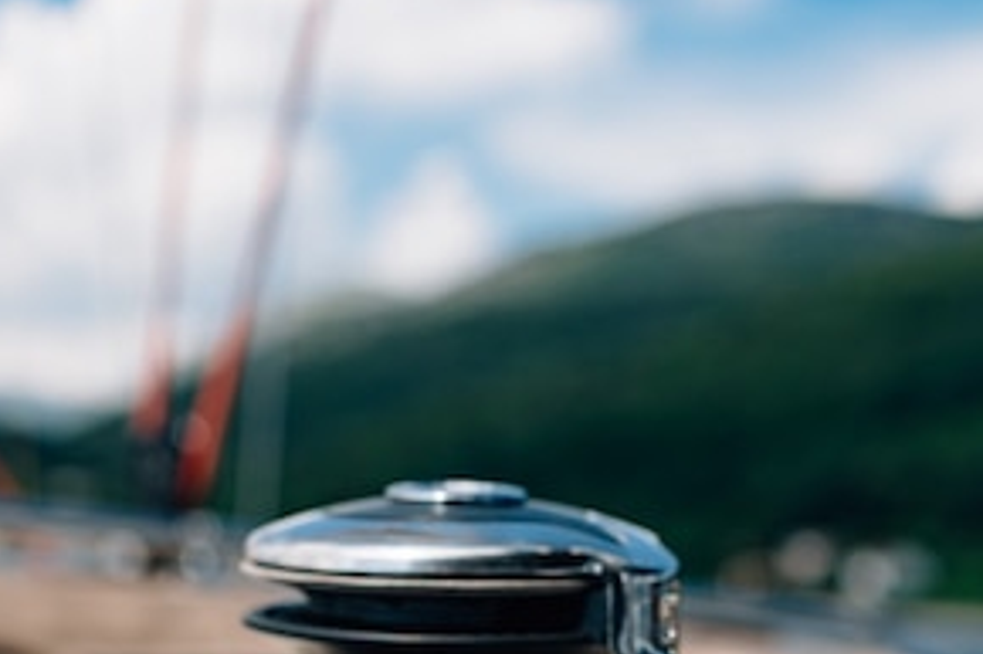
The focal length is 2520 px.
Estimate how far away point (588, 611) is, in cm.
71.3
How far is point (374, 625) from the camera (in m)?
0.718
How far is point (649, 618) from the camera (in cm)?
70.8
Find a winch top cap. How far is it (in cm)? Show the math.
Location: (489, 557)
Edge pixels: (255, 530), (679, 594)
Span in pixels = √((679 − 255)² + (594 − 530)²) = 429 px
Real span ≈ 12.0 cm
Depth = focal length × real span ÷ span in pixels = 2520 × 12.0 ÷ 429 = 70.5 cm
